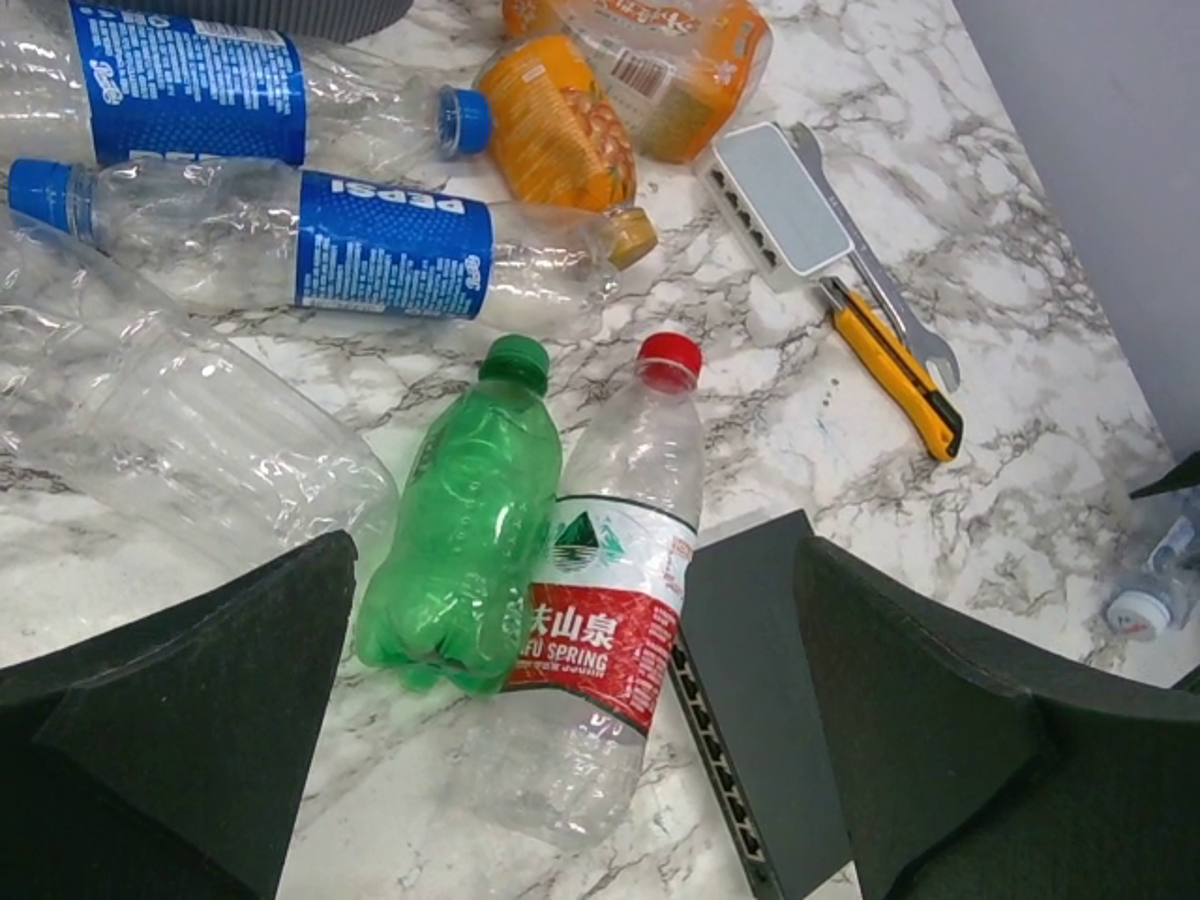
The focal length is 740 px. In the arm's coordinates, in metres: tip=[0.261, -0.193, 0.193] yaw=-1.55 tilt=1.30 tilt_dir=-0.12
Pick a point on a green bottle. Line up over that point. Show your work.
Green bottle: pixel (443, 610)
Spot straight below the gripper: (431, 635)
Error right in the picture ≈ 0.002 m
Error up in the picture ≈ 0.008 m
Picture right, in the arm's axes = (cos(yaw), sin(yaw)) = (cos(-1.55), sin(-1.55)) = (0.021, -1.000)
Picture up, in the arm's axes = (-sin(yaw), cos(yaw)) = (1.000, 0.021)
Move = error right * picture right + error up * picture up = 0.002 * (0.021, -1.000) + 0.008 * (1.000, 0.021) = (0.008, -0.002) m
New position = tip + move = (0.261, -0.193) + (0.008, -0.002) = (0.269, -0.195) m
Distance to move = sqrt(0.008^2 + (-0.002)^2) = 0.008 m
Lined up to begin with (within 0.02 m)? 0.008 < 0.02, so yes
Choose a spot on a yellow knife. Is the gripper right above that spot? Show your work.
Yellow knife: pixel (872, 342)
Spot straight below the gripper: (431, 635)
Error right in the picture ≈ 0.276 m
Error up in the picture ≈ 0.211 m
Picture right, in the arm's axes = (cos(yaw), sin(yaw)) = (cos(-1.55), sin(-1.55)) = (0.021, -1.000)
Picture up, in the arm's axes = (-sin(yaw), cos(yaw)) = (1.000, 0.021)
Move = error right * picture right + error up * picture up = 0.276 * (0.021, -1.000) + 0.211 * (1.000, 0.021) = (0.217, -0.272) m
New position = tip + move = (0.261, -0.193) + (0.217, -0.272) = (0.478, -0.465) m
Distance to move = sqrt(0.217^2 + (-0.272)^2) = 0.348 m
Lined up (within 0.02 m)? 0.348 >= 0.02, so no
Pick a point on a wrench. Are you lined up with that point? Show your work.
Wrench: pixel (930, 351)
Spot straight below the gripper: (431, 635)
Error right in the picture ≈ 0.344 m
Error up in the picture ≈ 0.228 m
Picture right, in the arm's axes = (cos(yaw), sin(yaw)) = (cos(-1.55), sin(-1.55)) = (0.021, -1.000)
Picture up, in the arm's axes = (-sin(yaw), cos(yaw)) = (1.000, 0.021)
Move = error right * picture right + error up * picture up = 0.344 * (0.021, -1.000) + 0.228 * (1.000, 0.021) = (0.235, -0.339) m
New position = tip + move = (0.261, -0.193) + (0.235, -0.339) = (0.496, -0.532) m
Distance to move = sqrt(0.235^2 + (-0.339)^2) = 0.412 m
Lined up (within 0.02 m)? 0.412 >= 0.02, so no
